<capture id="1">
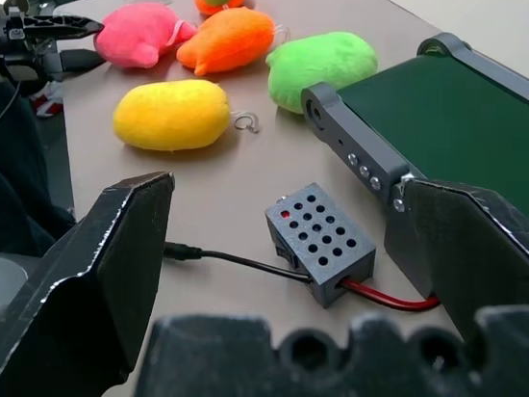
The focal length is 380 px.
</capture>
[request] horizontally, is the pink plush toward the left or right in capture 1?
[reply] Left
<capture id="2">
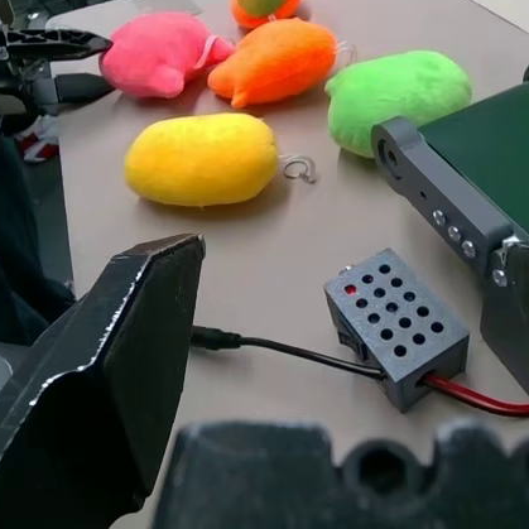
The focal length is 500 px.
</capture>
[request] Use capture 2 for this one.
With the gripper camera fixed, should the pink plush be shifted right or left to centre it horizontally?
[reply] Right
